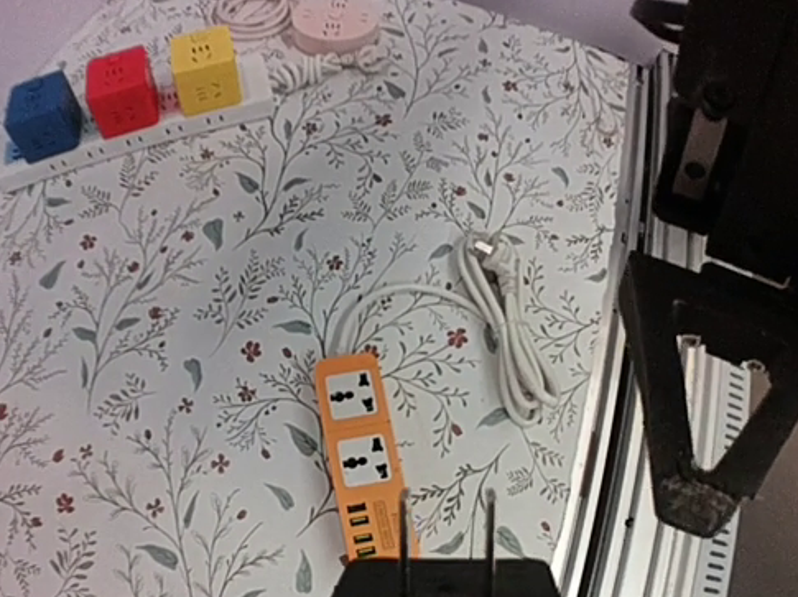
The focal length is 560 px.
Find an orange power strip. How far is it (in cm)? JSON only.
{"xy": [351, 390], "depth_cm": 40.5}
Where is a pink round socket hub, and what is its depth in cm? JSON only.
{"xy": [339, 23], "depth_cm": 54.1}
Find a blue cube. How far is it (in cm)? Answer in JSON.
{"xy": [43, 114], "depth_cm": 37.5}
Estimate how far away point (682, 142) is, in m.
0.132
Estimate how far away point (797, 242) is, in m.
0.128
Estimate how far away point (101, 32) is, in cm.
52.7
